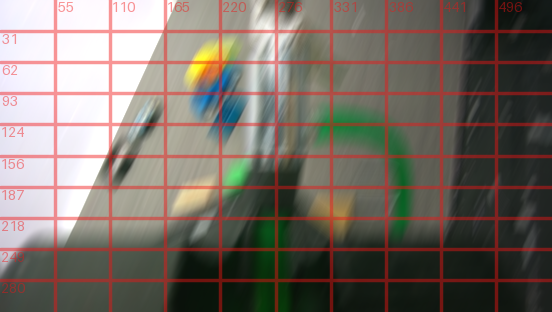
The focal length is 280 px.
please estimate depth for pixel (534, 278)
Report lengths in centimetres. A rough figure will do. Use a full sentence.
Relative to the camera, pixel (534, 278) sits at a depth of 25 cm.
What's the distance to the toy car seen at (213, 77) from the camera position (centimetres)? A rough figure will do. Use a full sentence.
The distance from the camera to the toy car seen at (213, 77) comes out to 51 cm.
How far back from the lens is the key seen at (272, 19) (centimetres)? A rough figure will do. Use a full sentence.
The key seen at (272, 19) lies at roughly 10 cm from the camera.
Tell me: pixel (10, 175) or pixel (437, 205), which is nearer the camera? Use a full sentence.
Between pixel (10, 175) and pixel (437, 205), the one closer to the camera is pixel (437, 205).
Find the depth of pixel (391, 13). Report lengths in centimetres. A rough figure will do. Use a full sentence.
Relative to the camera, pixel (391, 13) sits at a depth of 43 cm.
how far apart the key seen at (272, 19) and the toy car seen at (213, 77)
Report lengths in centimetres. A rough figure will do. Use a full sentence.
The Euclidean distance from the key seen at (272, 19) to the toy car seen at (213, 77) measures 43 cm.
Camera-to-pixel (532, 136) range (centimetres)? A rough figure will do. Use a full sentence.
Pixel (532, 136) sits 28 cm from the camera.
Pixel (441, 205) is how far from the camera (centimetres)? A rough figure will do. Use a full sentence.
The range from the camera to pixel (441, 205) is 30 cm.
